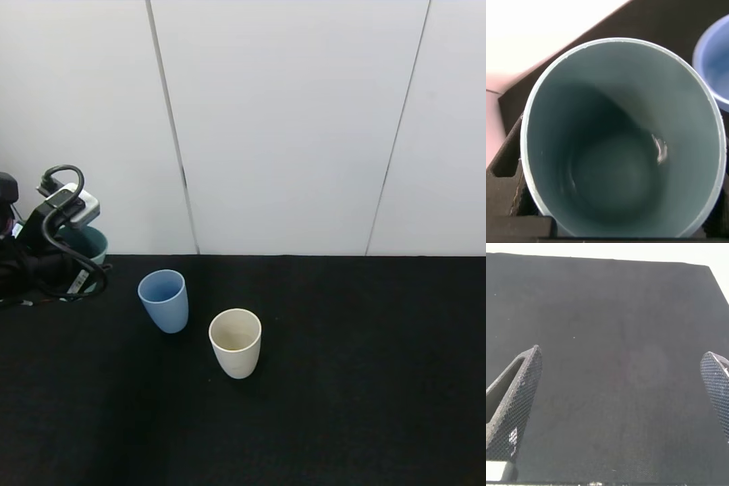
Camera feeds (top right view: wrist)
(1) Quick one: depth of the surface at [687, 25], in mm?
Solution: 299 mm
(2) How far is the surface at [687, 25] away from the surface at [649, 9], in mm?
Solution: 61 mm
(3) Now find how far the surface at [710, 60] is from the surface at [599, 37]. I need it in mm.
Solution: 187 mm
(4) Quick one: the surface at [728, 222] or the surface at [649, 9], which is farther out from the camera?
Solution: the surface at [649, 9]
